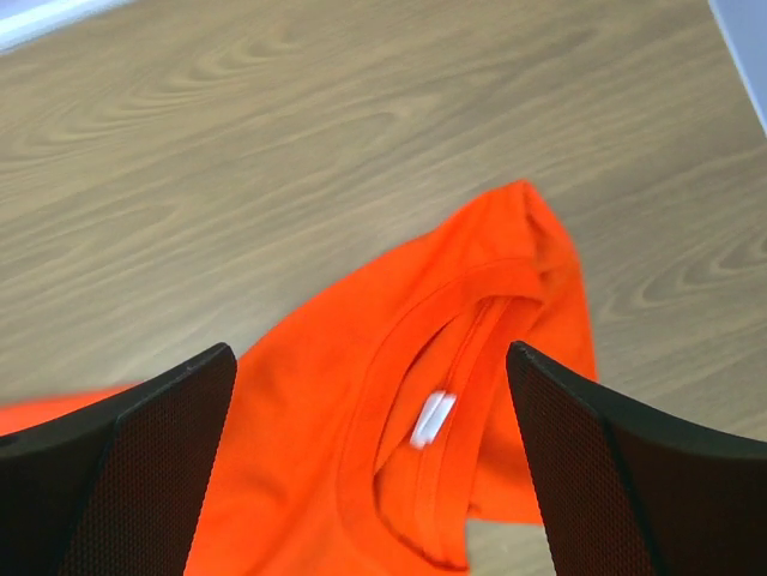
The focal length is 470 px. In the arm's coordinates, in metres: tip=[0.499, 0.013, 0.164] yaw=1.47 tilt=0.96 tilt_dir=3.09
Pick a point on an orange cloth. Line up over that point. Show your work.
Orange cloth: pixel (320, 491)
Where the gripper would land: (390, 344)
Error right in the image ≈ -0.044 m
Error up in the image ≈ -0.087 m
Image right, in the arm's axes = (cos(yaw), sin(yaw)) = (cos(1.47), sin(1.47)) = (0.101, 0.995)
Image up, in the arm's axes = (-sin(yaw), cos(yaw)) = (-0.995, 0.101)
Move = error right × image right + error up × image up = -0.044 × (0.101, 0.995) + (-0.087) × (-0.995, 0.101) = (0.082, -0.053) m
Target = tip + move = (0.499, 0.013) + (0.082, -0.053) = (0.581, -0.040) m
Length of the move = √(0.082² + (-0.053)²) = 0.098 m
Lined up before moving (within 0.02 m)? 0.098 ≥ 0.02, so no
